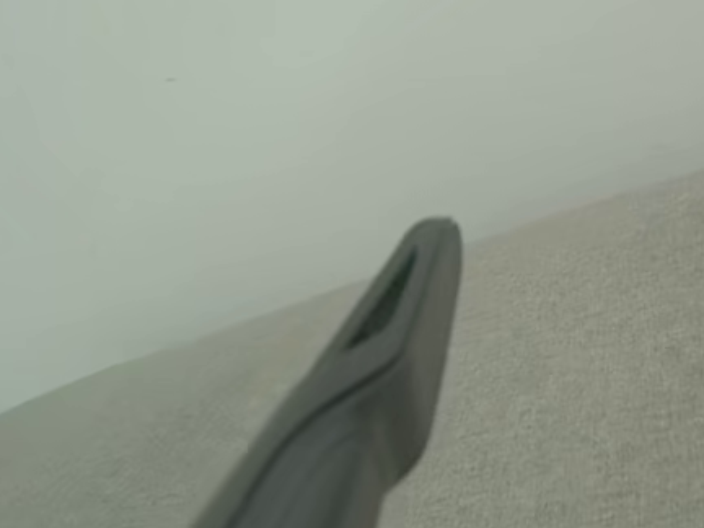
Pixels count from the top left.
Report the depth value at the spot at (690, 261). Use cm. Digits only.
36.1
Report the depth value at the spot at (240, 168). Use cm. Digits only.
80.1
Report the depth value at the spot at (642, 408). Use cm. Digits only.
29.9
